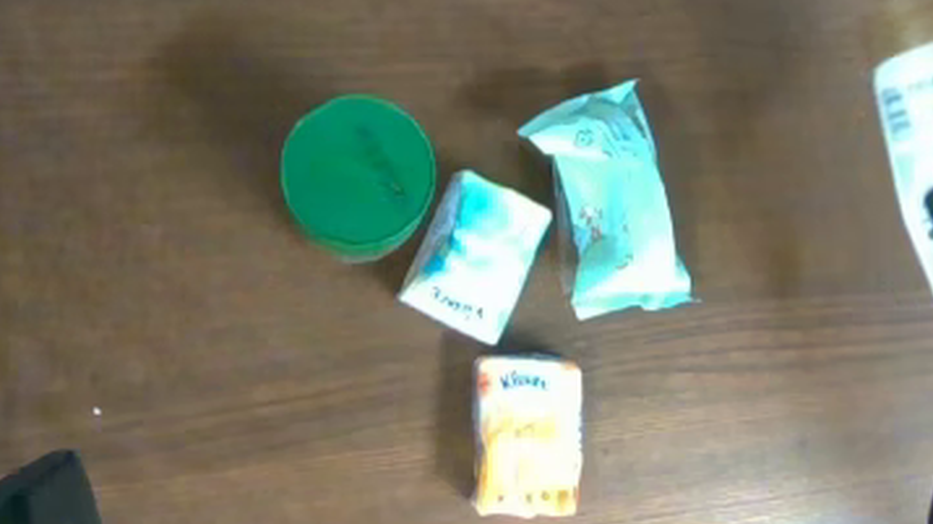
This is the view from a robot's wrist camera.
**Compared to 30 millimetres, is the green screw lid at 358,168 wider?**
Yes.

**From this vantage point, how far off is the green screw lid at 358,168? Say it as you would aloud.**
Three hundred sixty-two millimetres.

